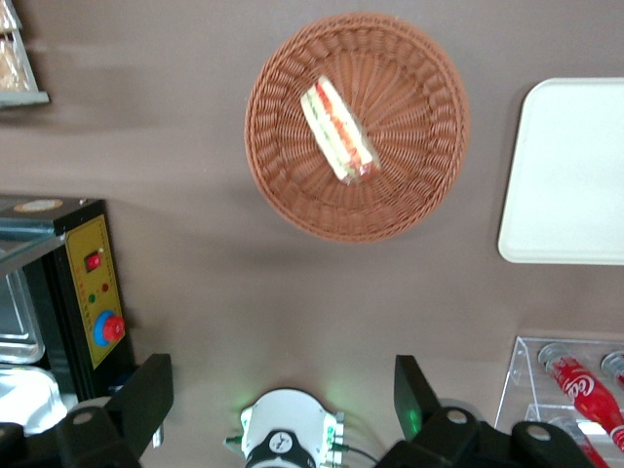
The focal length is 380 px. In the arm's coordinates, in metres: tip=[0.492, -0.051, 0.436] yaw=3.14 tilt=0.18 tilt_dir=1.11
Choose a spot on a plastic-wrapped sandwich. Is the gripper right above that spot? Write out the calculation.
Plastic-wrapped sandwich: pixel (349, 153)
Spot straight below the gripper: (327, 183)
Error right in the picture: about 0.031 m
Error up in the picture: about 0.056 m
Picture right, in the arm's axes = (cos(yaw), sin(yaw)) = (cos(3.14), sin(3.14)) = (-1.000, 0.002)
Picture up, in the arm's axes = (-sin(yaw), cos(yaw)) = (-0.002, -1.000)
Move = error right * picture right + error up * picture up = 0.031 * (-1.000, 0.002) + 0.056 * (-0.002, -1.000) = (-0.031, -0.056) m
Target = tip + move = (0.492, -0.051) + (-0.031, -0.056) = (0.461, -0.107) m
Length of the move = sqrt((-0.031)^2 + (-0.056)^2) = 0.064 m
Lined up (within 0.02 m)? 0.064 >= 0.02, so no
